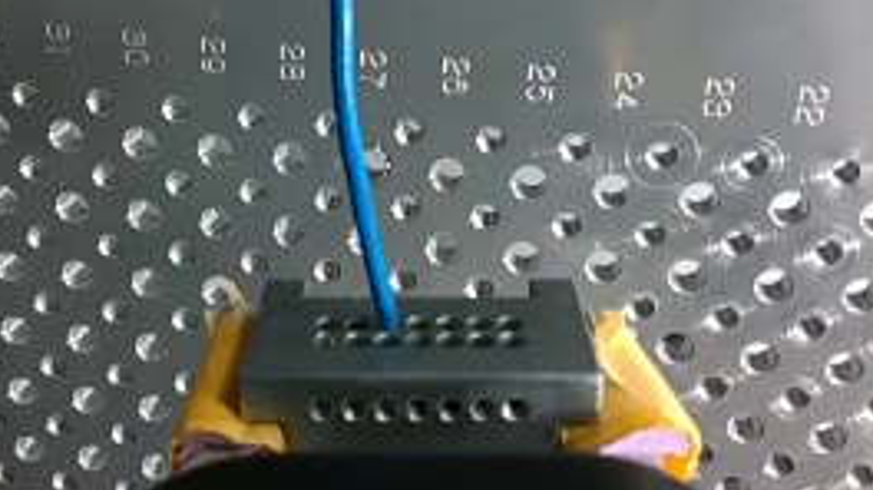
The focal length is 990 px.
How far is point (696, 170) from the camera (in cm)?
23.3
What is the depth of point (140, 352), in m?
0.280
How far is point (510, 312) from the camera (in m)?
0.124
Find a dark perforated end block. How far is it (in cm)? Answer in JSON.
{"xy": [471, 382], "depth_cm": 11.3}
